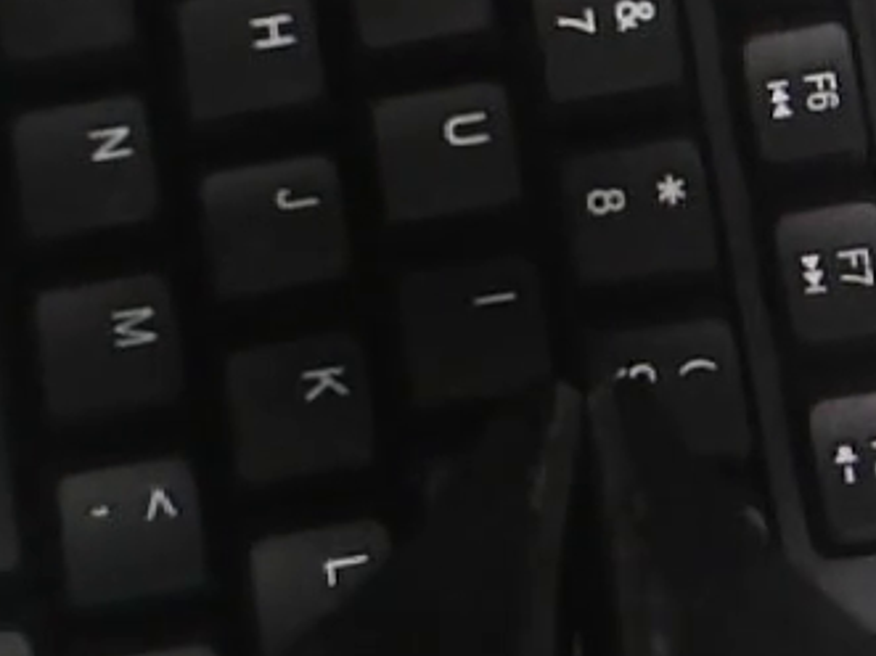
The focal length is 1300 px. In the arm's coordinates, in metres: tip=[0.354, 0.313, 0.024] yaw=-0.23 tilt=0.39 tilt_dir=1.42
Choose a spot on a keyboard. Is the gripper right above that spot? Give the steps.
Keyboard: pixel (340, 25)
Where the gripper would land: (581, 511)
Gap right in the image ≈ -0.027 m
Gap up in the image ≈ 0.050 m
Image right, in the arm's axes = (cos(yaw), sin(yaw)) = (cos(-0.23), sin(-0.23)) = (0.974, -0.228)
Image up, in the arm's axes = (-sin(yaw), cos(yaw)) = (0.228, 0.974)
Move = gap right × image right + gap up × image up = -0.027 × (0.974, -0.228) + 0.050 × (0.228, 0.974) = (-0.015, 0.055) m
Target = tip + move = (0.354, 0.313) + (-0.015, 0.055) = (0.339, 0.368) m
Distance to move = √((-0.015)² + 0.055²) = 0.057 m
Lined up (within 0.02 m)? 0.057 ≥ 0.02, so no
